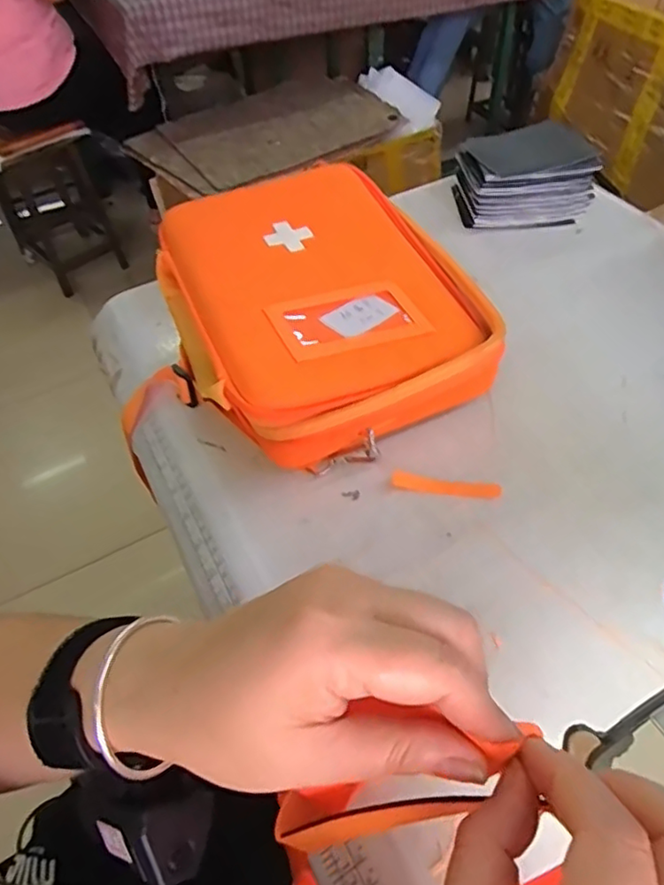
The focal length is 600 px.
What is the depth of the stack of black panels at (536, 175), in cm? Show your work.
Edge pixels: (457, 166), (602, 166)
Real span ~ 14.2 cm
Span in pixels = 602 - 457 = 145 px
Distance = focal length * real span / span in pixels = 600 * 14.2 / 145 = 58.8 cm
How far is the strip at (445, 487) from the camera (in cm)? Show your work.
Edge pixels: (390, 479), (500, 494)
Real span ~ 7.3 cm
Span in pixels = sqrt((500 - 390)**2 + (494 - 479)**2) = 111 px
Distance = focal length * real span / span in pixels = 600 * 7.3 / 111 = 39.5 cm
